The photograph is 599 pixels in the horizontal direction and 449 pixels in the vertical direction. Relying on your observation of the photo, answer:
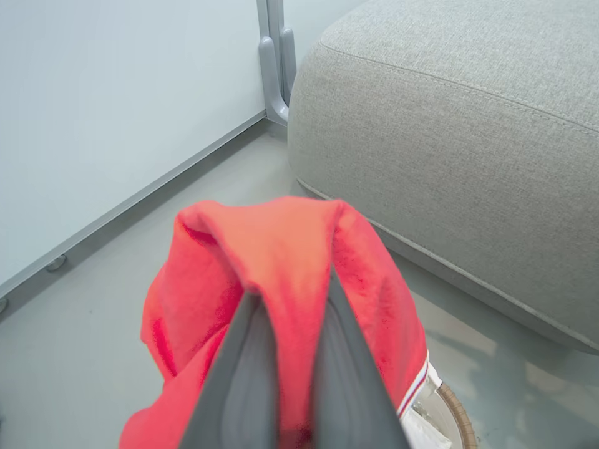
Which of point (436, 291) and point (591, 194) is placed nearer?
point (591, 194)

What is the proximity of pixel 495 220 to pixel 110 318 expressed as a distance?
1.822 ft

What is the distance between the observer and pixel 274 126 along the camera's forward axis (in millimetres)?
768

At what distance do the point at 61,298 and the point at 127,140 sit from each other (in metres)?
0.295

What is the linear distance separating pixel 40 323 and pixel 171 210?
290mm

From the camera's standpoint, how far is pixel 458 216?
0.350m

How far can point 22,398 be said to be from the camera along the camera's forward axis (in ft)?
1.304

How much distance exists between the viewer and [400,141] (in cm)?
34.2

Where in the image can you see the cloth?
[272, 243]

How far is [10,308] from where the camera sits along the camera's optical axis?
0.480 m

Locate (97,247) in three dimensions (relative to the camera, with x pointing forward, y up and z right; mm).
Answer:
(557, -44, -386)

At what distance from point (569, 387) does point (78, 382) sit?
69.1cm

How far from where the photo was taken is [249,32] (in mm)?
574

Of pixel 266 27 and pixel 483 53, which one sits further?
pixel 266 27

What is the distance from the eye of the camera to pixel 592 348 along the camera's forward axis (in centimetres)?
35.4

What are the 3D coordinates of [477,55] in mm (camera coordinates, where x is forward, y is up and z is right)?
(302, 172, 181)

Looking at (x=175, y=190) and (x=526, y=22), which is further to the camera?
(x=175, y=190)

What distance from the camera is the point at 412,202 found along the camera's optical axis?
14.92 inches
